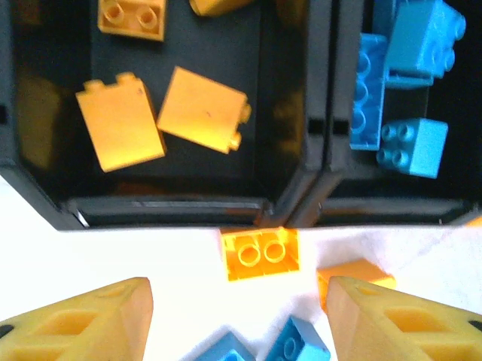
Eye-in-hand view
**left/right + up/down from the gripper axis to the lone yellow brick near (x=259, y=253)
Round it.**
You'd move 0.01 m to the right and 0.05 m down.

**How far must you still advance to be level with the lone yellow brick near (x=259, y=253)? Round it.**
Something like 0.08 m.

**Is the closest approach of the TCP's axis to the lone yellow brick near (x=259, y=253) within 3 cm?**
no

